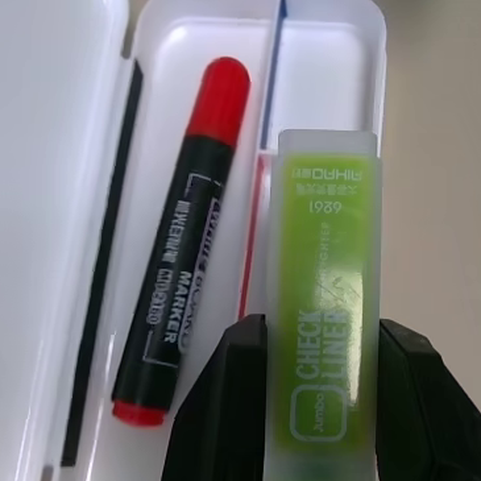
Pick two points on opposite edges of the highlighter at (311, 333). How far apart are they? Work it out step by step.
Actual span ≈ 2.2 cm
Endpoints: (269, 332), (377, 335)
Apparent span = √((377 - 269)² + (335 - 332)²) = 108 px
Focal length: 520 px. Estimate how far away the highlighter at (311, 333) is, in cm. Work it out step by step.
Distance = focal length · actual span / apparent span = 520 · 2.2 / 108 = 10.6 cm
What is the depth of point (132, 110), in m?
0.182
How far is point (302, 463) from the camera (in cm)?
10.3
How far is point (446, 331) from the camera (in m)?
0.165
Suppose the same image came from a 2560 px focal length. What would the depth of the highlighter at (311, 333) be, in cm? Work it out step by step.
Distance = focal length · actual span / apparent span = 2560 · 2.2 / 108 = 52.1 cm
